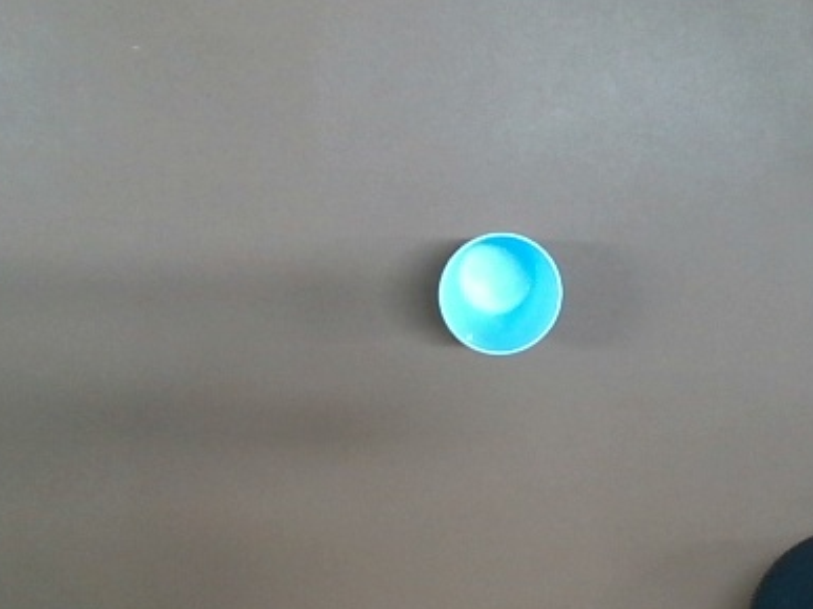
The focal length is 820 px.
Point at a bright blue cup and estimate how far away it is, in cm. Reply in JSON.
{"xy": [503, 288], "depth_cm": 57.4}
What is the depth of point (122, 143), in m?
0.57
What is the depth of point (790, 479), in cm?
61.5
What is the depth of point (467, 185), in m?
0.57
